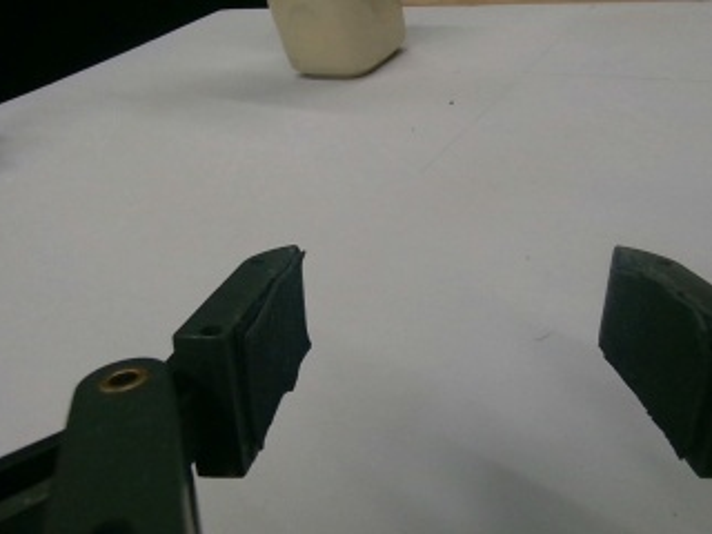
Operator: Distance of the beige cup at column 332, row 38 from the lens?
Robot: 0.345 m
